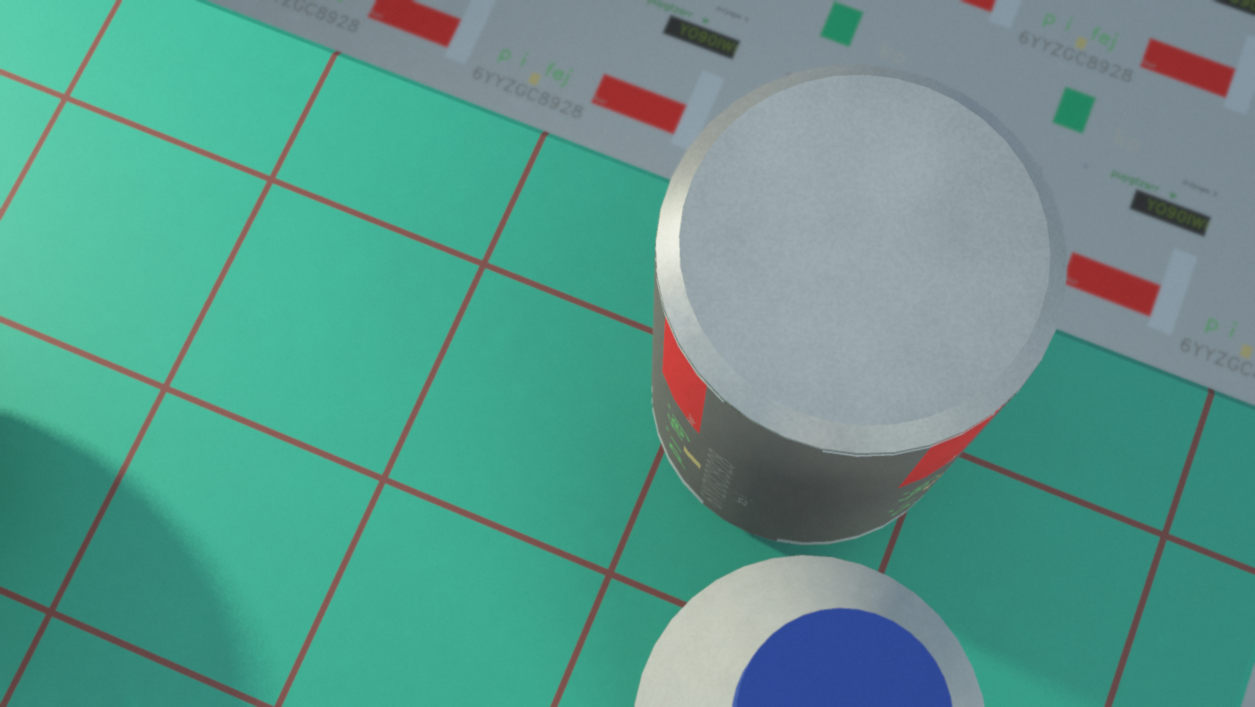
what depth is the surface at x=757, y=187 at
(in m) -> 0.290
please estimate depth for the surface at x=830, y=404
(in m) -> 0.279
quick q: the surface at x=213, y=478 under 0.29 m from the cam? -> No
Which lies at a shorter distance from the camera: the can at x=845, y=297 or the surface at x=540, y=324? -> can at x=845, y=297
how far away is the surface at x=1102, y=79 from the camera in this shot
(in m) -> 1.335
how about the surface at x=78, y=486, is it farther than 0.28 m from the camera -> Yes
